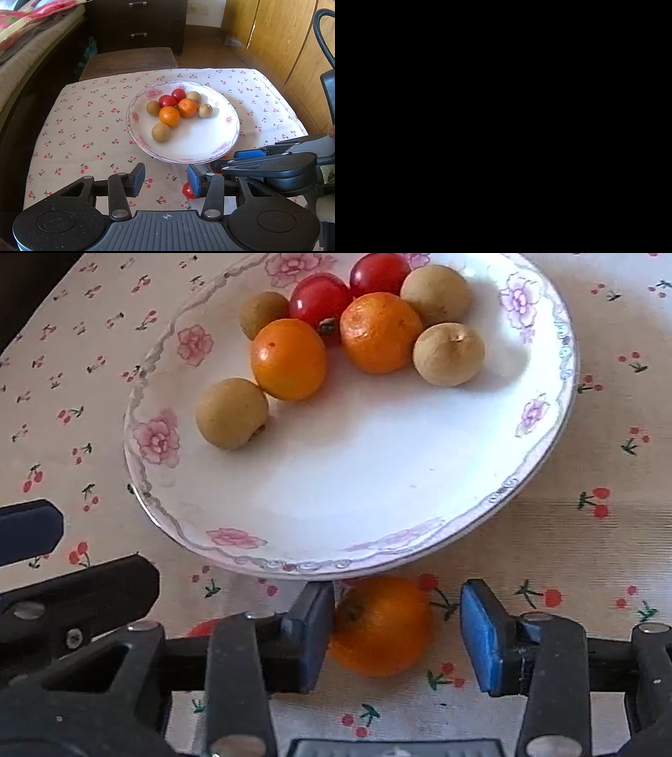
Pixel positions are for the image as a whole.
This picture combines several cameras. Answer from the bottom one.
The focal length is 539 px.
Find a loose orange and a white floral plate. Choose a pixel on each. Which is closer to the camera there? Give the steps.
Loose orange: at (381, 626), depth: about 13.7 cm
White floral plate: at (392, 485), depth: about 20.2 cm
Compare the depths: 13.7 < 20.2
Closer: loose orange
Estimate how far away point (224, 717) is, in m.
0.063
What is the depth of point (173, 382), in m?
0.233
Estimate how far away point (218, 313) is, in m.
0.250
